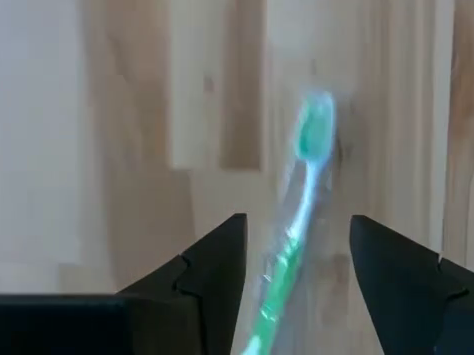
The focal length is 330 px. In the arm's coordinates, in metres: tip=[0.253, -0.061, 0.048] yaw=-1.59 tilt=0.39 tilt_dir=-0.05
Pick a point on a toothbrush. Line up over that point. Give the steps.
Toothbrush: at (317, 125)
Going straight down, the gripper lands at: (289, 222)
Offset right in the picture ≈ 0.012 m
Offset up in the picture ≈ 0.045 m
Picture right, in the arm's axes = (cos(yaw), sin(yaw)) = (cos(-1.59), sin(-1.59)) = (-0.019, -1.000)
Picture up, in the arm's axes = (-sin(yaw), cos(yaw)) = (1.000, -0.019)
Move = offset right * picture right + offset up * picture up = 0.012 * (-0.019, -1.000) + 0.045 * (1.000, -0.019) = (0.045, -0.013) m
Target = tip + move = (0.253, -0.061) + (0.045, -0.013) = (0.298, -0.074) m
Length of the move = sqrt(0.045^2 + (-0.013)^2) = 0.047 m
Already lined up (within 0.02 m)? 0.047 >= 0.02, so no
